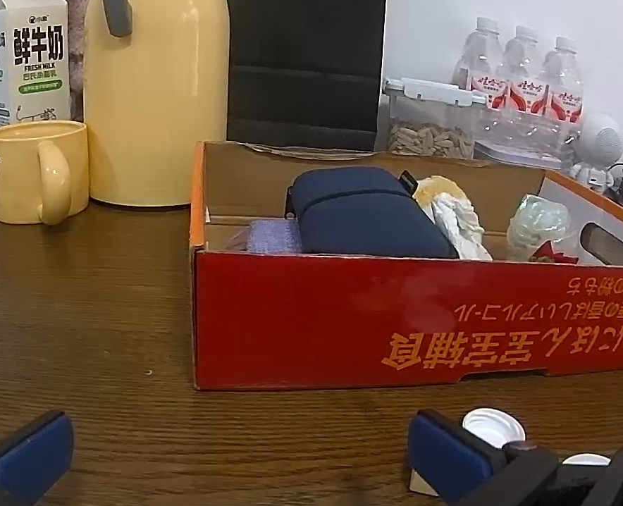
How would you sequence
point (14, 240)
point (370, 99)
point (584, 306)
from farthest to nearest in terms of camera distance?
point (370, 99) > point (14, 240) > point (584, 306)

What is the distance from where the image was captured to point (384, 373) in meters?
0.243

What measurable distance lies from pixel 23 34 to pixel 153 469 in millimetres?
472

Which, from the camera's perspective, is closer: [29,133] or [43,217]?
[43,217]

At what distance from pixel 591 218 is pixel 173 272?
340 millimetres

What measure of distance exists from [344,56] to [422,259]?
0.405 m

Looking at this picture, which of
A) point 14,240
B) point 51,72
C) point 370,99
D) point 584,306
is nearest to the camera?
point 584,306

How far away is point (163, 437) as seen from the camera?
20.1cm

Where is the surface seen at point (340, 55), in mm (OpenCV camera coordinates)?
(37, -219, 557)

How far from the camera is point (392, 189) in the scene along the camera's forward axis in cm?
29.2

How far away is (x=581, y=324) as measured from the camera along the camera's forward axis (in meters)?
0.255

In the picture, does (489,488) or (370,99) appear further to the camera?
(370,99)

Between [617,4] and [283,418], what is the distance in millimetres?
800

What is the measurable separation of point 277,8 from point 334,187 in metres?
0.341

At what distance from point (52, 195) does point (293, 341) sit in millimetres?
246

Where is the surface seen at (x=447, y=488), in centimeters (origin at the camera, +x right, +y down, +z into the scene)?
(3.4, 5.5, 11.4)

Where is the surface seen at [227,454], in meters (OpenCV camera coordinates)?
(-0.032, 0.080, 0.197)

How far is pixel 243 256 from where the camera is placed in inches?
8.03

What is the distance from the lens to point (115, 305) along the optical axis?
296mm

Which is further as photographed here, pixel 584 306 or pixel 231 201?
pixel 231 201

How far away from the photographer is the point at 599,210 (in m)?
0.395

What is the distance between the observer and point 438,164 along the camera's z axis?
0.448 m

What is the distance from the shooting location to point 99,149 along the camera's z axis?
1.449 feet
